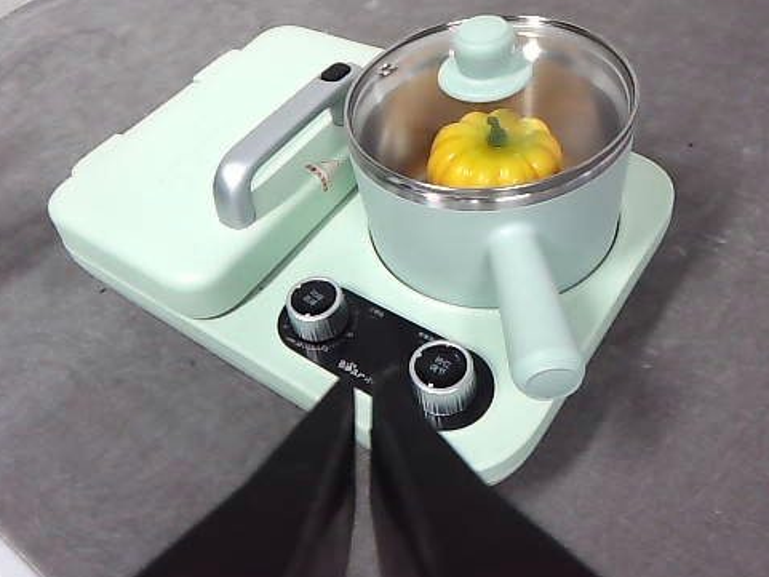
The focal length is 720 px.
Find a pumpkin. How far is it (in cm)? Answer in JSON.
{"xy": [494, 152], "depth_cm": 41.7}
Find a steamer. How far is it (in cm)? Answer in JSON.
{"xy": [475, 238], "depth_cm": 36.2}
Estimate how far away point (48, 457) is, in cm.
44.8
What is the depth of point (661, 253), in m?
0.48
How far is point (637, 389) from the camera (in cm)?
41.7
